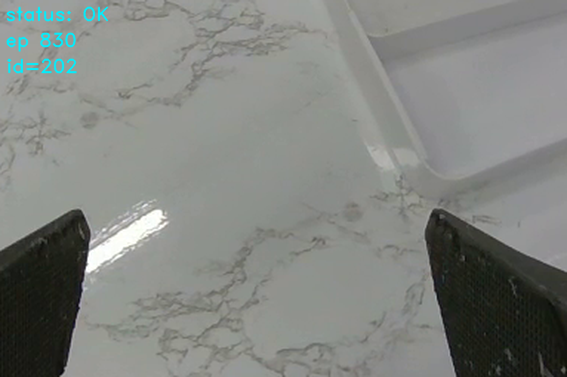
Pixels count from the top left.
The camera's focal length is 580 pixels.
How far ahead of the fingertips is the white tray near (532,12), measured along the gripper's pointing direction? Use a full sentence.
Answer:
Along the tool axis, the white tray near (532,12) sits beyond the tool tip by 10.7 inches.
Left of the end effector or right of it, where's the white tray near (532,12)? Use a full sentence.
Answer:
To reach the white tray near (532,12), the hand has to go right.
